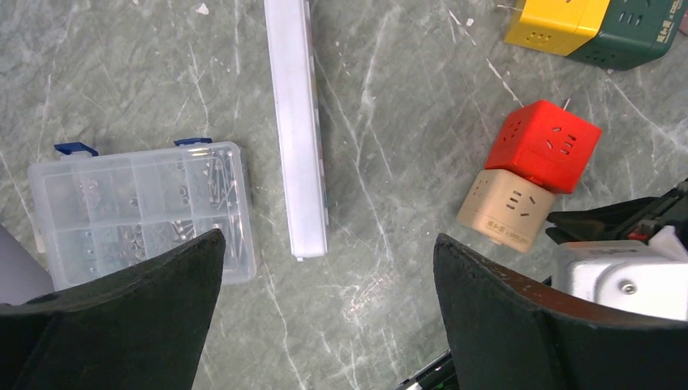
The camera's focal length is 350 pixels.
- Closer to the jaws, the long white power strip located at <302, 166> or is it the beige cube? Return JSON.
- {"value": "long white power strip"}
- With 6.2 cm more along my pointing direction, would I still be short of the red cube plug located at <545, 142>? Return JSON.
- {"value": true}
- side-to-side offset of the red cube plug located at <545, 142> from fingertips
In cm, please. Return JSON. Use signs: + is right.
- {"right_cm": 17.0}
